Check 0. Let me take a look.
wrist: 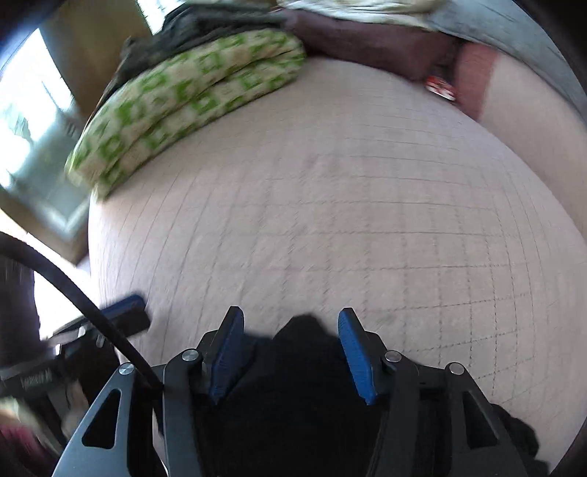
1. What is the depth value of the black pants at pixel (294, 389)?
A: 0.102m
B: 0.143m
B: 0.143m
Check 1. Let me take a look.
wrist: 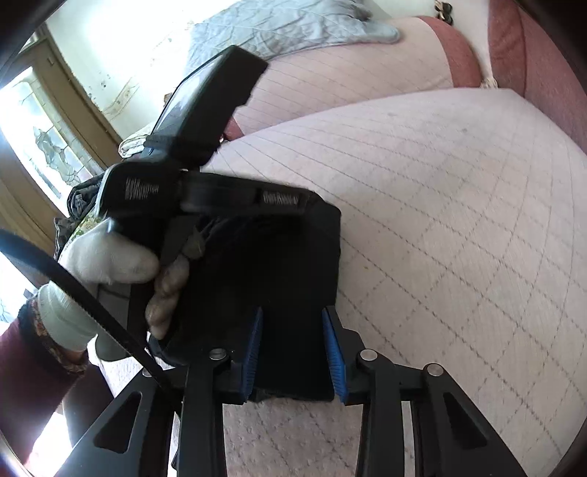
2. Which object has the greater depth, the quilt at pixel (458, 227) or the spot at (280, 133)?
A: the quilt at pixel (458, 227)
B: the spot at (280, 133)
B: the spot at (280, 133)
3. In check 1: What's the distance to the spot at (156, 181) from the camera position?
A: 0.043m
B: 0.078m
B: 0.078m
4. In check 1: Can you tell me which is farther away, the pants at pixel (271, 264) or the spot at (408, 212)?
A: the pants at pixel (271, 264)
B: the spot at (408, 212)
B: the spot at (408, 212)
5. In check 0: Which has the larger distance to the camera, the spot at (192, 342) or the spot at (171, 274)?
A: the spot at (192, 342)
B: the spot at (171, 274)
B: the spot at (171, 274)
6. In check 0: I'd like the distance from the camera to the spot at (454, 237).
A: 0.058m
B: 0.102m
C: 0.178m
C: 0.178m
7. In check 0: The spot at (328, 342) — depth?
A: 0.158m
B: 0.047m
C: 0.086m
A: 0.158m
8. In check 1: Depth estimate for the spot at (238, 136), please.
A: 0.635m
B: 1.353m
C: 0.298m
A: 0.635m
